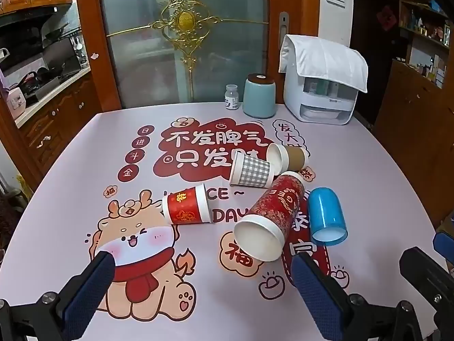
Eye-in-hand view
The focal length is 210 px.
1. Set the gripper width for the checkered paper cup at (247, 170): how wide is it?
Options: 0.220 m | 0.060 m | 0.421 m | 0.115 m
0.060 m
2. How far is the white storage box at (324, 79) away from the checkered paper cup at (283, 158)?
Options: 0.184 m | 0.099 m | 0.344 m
0.344 m
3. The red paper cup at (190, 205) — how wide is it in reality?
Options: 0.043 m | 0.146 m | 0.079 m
0.079 m
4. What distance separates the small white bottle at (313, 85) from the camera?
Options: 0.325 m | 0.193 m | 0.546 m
0.546 m
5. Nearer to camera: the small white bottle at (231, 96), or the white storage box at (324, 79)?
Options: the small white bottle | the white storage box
the white storage box
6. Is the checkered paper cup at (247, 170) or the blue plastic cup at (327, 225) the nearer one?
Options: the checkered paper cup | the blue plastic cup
the blue plastic cup
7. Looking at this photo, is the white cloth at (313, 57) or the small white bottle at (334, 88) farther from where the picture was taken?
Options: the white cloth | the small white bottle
the small white bottle
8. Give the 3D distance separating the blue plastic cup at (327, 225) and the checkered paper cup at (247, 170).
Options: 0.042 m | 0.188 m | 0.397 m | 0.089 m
0.188 m
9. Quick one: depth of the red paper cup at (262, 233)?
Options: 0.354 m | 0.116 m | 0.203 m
0.354 m
